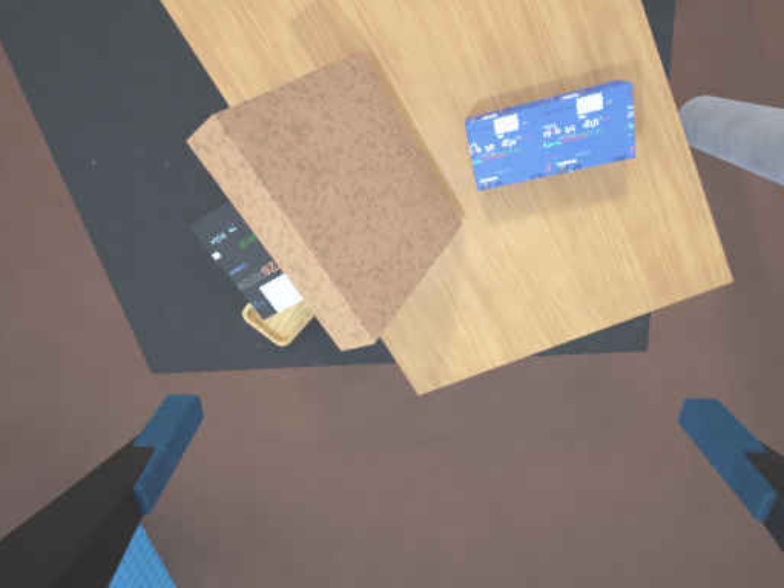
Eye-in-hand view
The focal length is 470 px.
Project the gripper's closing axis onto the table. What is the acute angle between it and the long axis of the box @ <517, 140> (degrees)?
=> 15 deg
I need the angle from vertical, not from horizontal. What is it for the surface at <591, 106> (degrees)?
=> 90 deg
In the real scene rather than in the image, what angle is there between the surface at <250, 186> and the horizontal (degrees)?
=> 21 deg
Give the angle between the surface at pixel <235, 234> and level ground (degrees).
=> 0 deg
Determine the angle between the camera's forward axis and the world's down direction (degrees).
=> 28 deg
